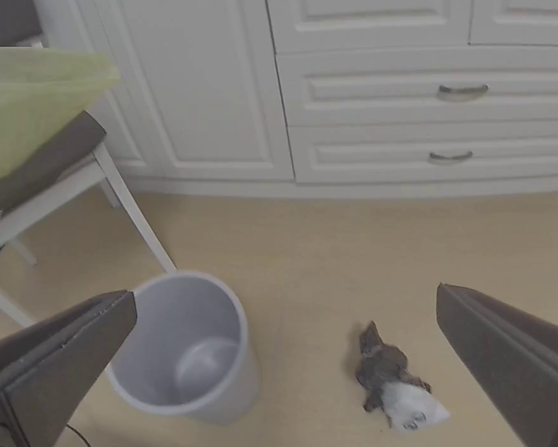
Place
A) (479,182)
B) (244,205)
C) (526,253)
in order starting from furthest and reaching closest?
(244,205) → (479,182) → (526,253)

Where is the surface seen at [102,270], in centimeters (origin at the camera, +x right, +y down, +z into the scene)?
(-49.2, 15.3, 87.8)

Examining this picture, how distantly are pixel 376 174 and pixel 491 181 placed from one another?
328 millimetres

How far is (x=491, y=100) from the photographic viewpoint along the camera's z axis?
23.78 inches

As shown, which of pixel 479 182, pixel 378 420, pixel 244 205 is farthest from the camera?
pixel 244 205

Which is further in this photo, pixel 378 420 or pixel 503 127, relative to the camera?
pixel 503 127

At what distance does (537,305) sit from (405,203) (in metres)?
0.421

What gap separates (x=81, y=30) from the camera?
0.615 m

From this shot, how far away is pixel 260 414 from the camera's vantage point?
617 mm

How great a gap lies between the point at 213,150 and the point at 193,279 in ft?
1.354

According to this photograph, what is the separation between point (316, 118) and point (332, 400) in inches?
23.11

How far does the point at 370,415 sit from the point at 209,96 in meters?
0.745

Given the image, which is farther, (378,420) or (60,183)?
(378,420)

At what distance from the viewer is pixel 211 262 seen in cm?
86.0

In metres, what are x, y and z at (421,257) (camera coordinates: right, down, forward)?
(0.340, 0.092, 0.772)

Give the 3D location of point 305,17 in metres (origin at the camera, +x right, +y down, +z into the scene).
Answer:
(0.052, -0.385, 0.537)

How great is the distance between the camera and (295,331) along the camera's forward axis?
71.7 centimetres

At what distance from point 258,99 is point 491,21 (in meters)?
0.523

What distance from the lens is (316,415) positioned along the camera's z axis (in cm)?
60.1

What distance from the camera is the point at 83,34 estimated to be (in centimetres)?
62.4

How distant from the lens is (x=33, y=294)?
2.767 ft

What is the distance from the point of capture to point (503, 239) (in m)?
0.752

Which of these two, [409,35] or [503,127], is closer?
[409,35]
